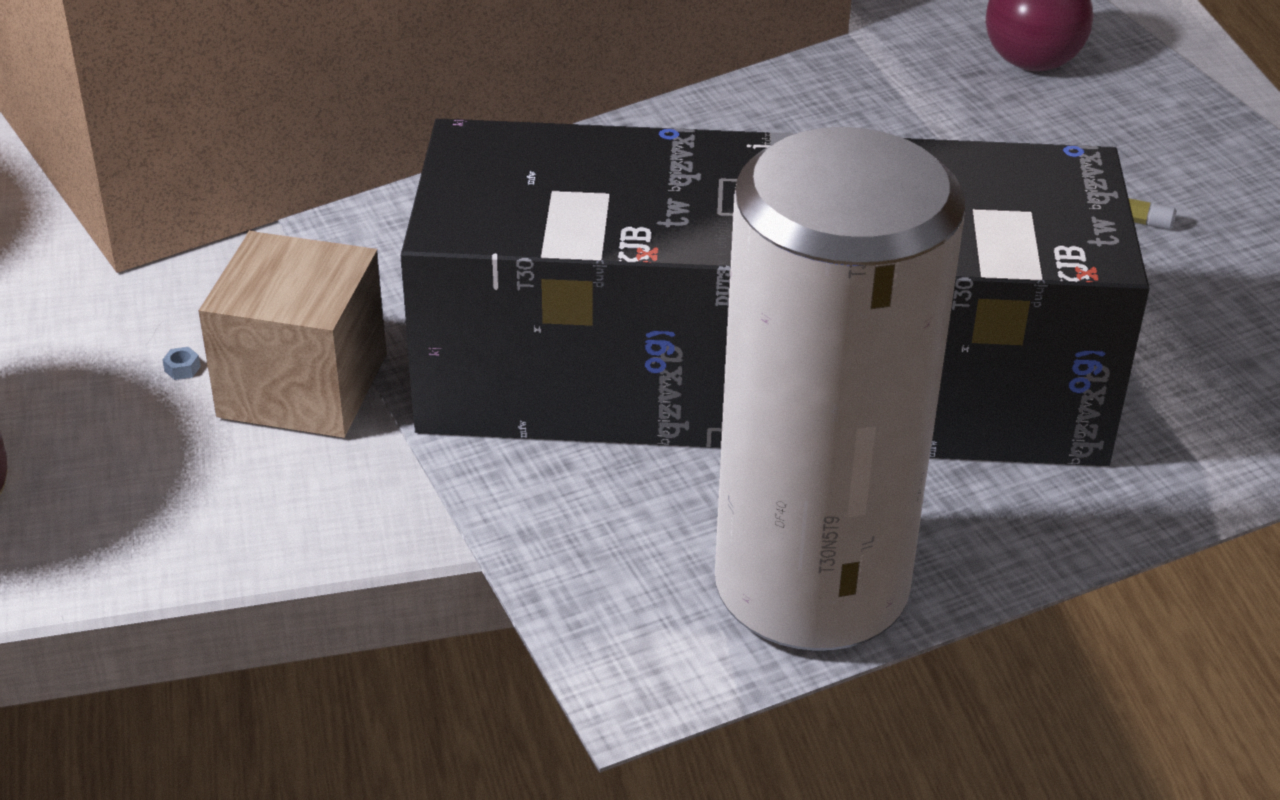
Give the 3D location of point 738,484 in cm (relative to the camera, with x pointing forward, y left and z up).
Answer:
(49.6, -2.5, -2.1)

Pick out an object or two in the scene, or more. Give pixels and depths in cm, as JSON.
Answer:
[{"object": "cube", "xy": [294, 333], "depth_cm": 56.2}, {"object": "nut", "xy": [181, 363], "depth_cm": 60.4}]

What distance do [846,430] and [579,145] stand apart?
0.522ft

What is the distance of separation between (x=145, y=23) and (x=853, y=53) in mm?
282

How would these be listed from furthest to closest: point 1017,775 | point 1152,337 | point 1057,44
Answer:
point 1017,775, point 1057,44, point 1152,337

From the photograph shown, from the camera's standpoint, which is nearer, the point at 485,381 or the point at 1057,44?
the point at 485,381

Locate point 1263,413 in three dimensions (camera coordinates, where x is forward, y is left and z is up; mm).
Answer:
(598, -189, -4)

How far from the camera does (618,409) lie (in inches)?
22.62

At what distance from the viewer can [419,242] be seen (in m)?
0.546

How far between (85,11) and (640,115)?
0.214 m

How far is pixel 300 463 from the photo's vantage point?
578 millimetres

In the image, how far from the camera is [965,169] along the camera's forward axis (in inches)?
22.75

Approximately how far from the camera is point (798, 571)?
1.636 ft

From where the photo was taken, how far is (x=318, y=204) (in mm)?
675

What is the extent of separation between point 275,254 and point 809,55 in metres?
0.260

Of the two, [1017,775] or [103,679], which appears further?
[1017,775]

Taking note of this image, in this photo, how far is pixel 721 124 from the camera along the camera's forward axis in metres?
0.719

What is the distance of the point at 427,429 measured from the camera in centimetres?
58.4
